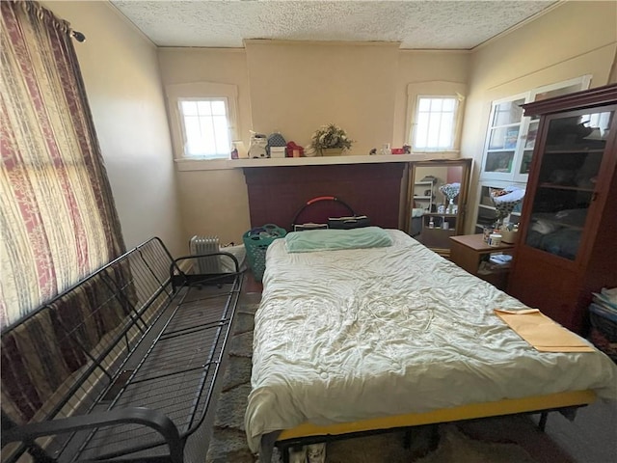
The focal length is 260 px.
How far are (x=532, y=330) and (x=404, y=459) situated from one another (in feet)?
2.70

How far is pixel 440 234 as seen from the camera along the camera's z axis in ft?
11.4

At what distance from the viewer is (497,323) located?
1.26m

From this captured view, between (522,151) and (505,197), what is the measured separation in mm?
507

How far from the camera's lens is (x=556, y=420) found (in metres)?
1.34

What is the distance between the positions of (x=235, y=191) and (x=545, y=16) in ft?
11.4

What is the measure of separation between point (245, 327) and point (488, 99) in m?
3.56

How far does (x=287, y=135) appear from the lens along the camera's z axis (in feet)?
9.96

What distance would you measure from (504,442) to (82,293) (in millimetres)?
2223

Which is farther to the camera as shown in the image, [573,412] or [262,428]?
[573,412]

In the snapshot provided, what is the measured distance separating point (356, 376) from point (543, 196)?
7.08 ft

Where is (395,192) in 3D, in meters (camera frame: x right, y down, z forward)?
(1.08, -0.48, 3.25)

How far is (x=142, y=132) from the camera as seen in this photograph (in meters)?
2.38

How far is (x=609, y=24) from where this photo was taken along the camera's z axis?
191 cm

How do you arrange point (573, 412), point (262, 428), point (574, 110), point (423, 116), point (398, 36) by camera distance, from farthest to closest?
1. point (423, 116)
2. point (398, 36)
3. point (574, 110)
4. point (573, 412)
5. point (262, 428)

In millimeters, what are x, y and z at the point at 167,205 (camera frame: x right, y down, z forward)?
(-1527, -276, 2840)

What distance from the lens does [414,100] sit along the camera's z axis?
10.7 feet

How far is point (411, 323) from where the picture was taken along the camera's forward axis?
4.28ft

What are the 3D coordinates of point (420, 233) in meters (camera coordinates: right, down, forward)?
(1.52, 0.03, 3.54)

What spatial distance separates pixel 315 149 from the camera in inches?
115

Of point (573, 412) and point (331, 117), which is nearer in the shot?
point (573, 412)

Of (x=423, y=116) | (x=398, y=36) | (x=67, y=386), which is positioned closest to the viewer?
(x=67, y=386)

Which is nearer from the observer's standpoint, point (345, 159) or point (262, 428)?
point (262, 428)
